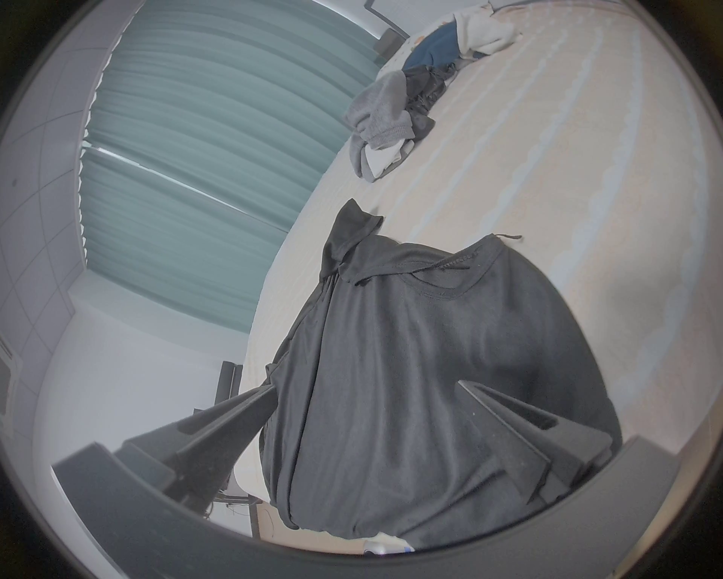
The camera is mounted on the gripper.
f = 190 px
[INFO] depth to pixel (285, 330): 19.3 in.
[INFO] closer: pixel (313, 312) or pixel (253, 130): Pixel (313, 312).
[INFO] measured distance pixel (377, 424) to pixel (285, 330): 15.5 in.
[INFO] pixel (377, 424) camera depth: 6.3 in.
